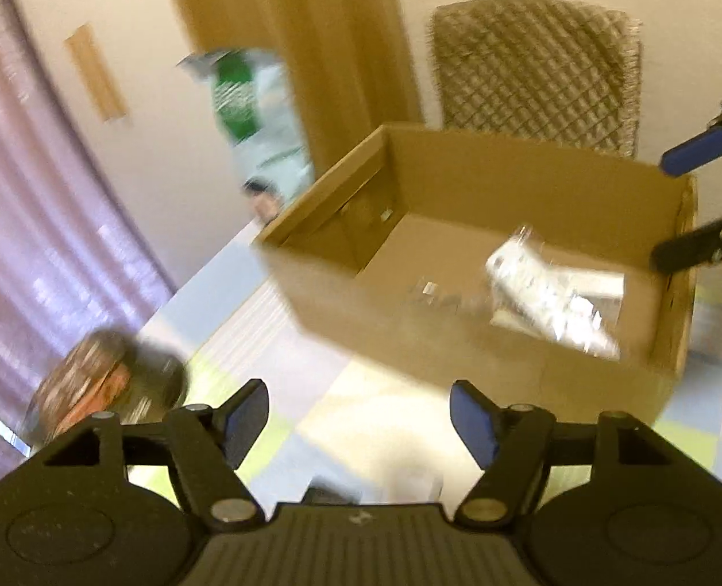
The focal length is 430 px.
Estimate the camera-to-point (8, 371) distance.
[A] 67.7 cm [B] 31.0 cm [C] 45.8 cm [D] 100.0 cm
[D] 100.0 cm
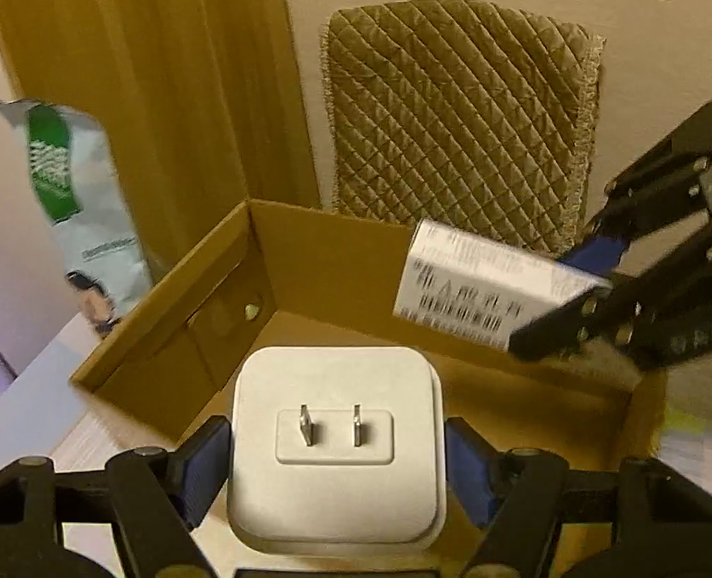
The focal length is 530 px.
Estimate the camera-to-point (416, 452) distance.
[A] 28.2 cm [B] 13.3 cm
[B] 13.3 cm
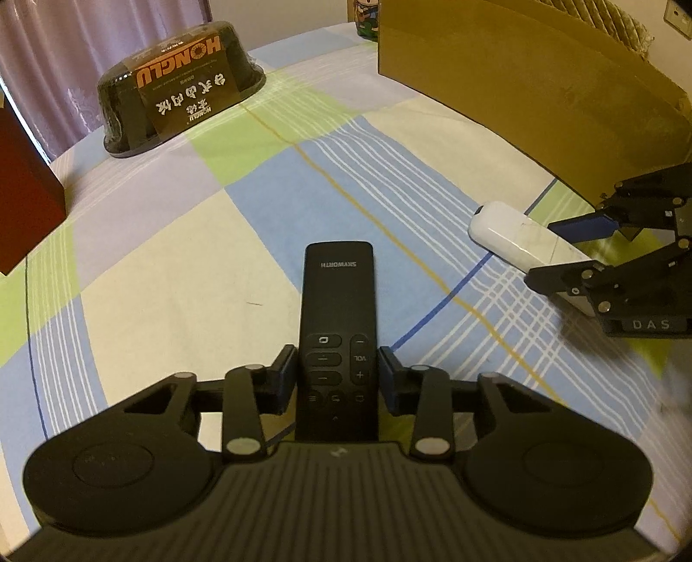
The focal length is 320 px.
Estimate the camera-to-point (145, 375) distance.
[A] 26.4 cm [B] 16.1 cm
[B] 16.1 cm
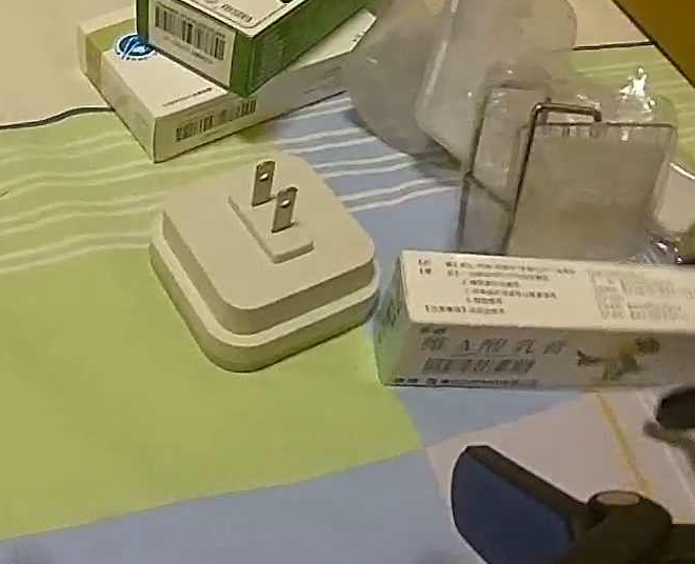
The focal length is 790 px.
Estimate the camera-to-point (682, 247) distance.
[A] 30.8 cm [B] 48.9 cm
[A] 30.8 cm
